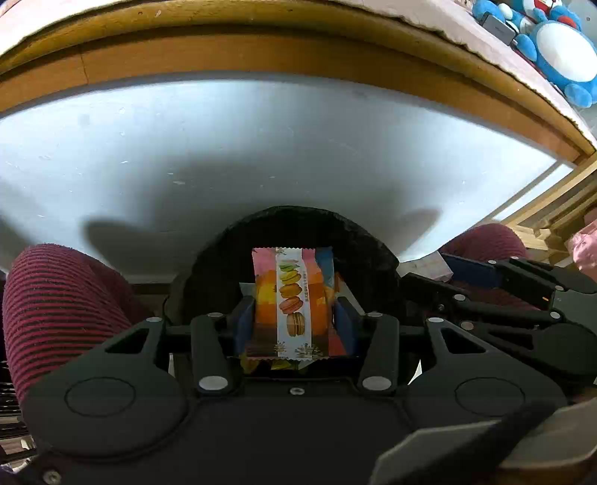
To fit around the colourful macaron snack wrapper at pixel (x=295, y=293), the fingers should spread 3.9 centimeters.
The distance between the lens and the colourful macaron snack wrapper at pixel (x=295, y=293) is 14.2 centimeters.
